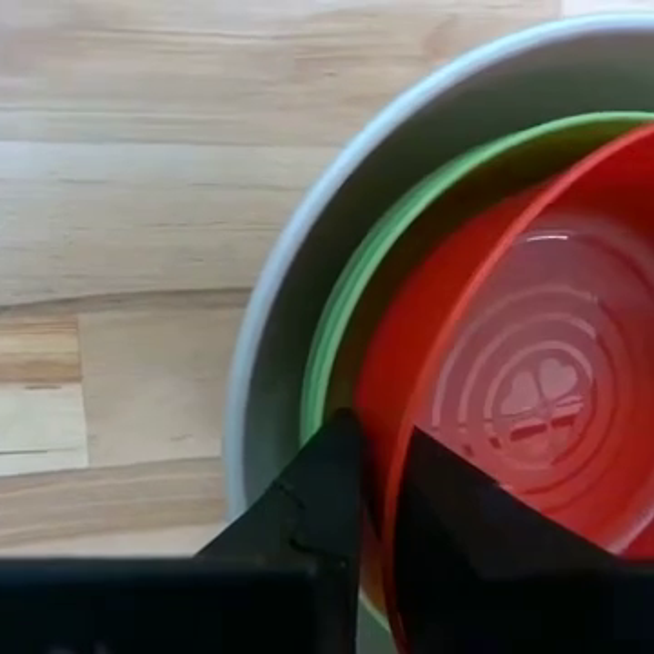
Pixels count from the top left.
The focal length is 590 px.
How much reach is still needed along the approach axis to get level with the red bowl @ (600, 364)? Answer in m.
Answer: 0.029 metres.
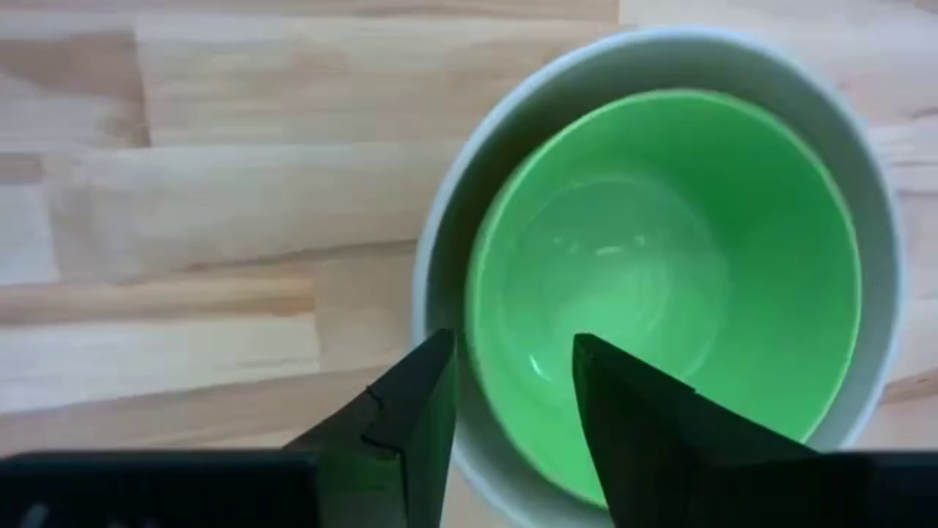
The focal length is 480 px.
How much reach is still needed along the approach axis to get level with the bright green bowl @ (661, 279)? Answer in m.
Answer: 0.074 metres.
